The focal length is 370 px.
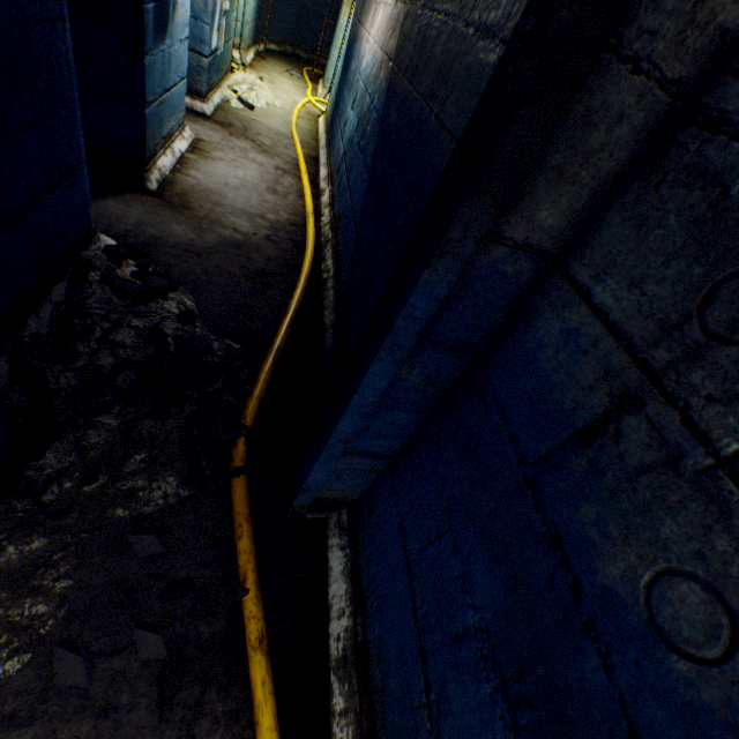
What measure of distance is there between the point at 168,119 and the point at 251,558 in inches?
157

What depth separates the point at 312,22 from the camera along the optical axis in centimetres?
1055

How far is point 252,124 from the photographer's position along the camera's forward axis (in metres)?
5.48

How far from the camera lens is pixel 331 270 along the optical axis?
10.9 feet

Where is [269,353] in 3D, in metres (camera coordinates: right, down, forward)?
(-0.66, -0.10, 2.46)

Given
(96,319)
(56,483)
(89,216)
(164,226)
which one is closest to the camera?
(56,483)

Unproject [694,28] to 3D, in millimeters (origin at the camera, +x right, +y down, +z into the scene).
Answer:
(529, -556, 602)

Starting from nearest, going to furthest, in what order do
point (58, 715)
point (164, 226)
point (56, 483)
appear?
point (58, 715) → point (56, 483) → point (164, 226)

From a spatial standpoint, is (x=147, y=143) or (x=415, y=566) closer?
(x=415, y=566)

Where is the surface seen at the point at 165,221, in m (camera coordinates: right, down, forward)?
(-1.70, -1.24, 3.09)

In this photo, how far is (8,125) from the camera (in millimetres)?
1499

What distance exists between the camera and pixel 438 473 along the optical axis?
119cm

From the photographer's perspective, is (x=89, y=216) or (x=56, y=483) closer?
(x=56, y=483)

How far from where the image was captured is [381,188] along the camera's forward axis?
244 centimetres

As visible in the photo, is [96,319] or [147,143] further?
[147,143]

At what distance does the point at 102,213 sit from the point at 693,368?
3.63 metres

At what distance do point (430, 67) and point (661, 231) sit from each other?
194 centimetres

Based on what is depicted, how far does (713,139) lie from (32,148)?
2.43 m

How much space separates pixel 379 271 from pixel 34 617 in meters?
2.06

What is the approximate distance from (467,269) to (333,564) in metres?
1.47

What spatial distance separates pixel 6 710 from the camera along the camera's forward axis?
113 centimetres

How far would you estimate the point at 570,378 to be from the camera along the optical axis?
79cm

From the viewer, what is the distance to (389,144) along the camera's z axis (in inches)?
96.7
